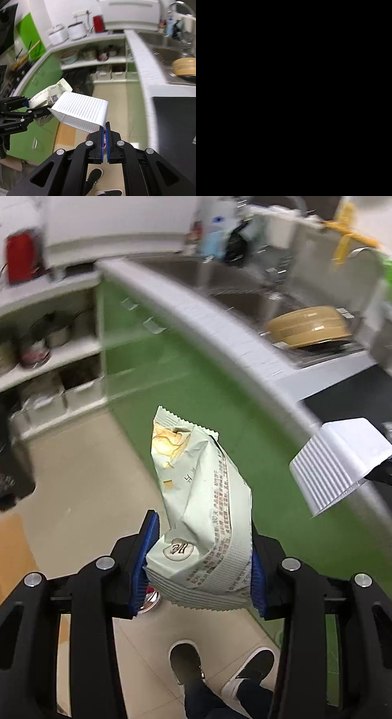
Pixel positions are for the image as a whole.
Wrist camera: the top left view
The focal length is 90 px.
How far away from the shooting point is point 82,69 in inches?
48.46

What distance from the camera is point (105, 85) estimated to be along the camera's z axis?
1.444 meters

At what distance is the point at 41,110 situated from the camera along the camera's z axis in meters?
0.148

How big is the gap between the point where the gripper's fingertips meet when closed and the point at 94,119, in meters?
0.035

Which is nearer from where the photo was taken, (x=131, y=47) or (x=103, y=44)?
(x=131, y=47)

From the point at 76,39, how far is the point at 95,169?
1.472m

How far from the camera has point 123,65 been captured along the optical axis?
4.366 ft

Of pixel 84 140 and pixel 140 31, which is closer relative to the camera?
pixel 140 31

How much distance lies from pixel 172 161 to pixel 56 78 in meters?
1.335

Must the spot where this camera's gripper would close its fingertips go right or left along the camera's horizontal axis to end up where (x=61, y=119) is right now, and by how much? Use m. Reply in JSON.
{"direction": "left", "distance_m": 0.068}

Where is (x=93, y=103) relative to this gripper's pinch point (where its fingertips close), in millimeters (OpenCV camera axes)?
(-16, -36, -13)

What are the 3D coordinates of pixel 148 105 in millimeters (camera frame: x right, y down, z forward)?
(130, 19, 215)

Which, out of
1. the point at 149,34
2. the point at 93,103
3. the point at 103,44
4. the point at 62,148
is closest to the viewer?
the point at 93,103

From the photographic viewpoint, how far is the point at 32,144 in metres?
0.679

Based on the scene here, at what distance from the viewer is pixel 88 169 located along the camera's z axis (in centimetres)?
78.4

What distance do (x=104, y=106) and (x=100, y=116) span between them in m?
0.015

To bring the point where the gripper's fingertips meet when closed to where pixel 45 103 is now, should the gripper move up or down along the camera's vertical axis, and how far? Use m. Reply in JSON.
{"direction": "up", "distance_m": 0.032}

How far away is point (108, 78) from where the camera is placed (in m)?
1.344

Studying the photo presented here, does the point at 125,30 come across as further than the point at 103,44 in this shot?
No

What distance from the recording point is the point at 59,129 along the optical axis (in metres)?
1.166

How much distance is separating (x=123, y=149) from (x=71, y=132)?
3.831ft

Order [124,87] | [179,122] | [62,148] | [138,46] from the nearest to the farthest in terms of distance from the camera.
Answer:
[179,122] → [138,46] → [62,148] → [124,87]

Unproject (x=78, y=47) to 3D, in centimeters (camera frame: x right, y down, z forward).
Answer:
(-30.6, -77.5, 125.8)

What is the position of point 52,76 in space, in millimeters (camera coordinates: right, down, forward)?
(-587, -275, 1078)

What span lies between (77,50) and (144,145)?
1455 millimetres

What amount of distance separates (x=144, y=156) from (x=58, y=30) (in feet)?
4.620

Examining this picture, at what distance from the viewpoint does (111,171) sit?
2.372 ft
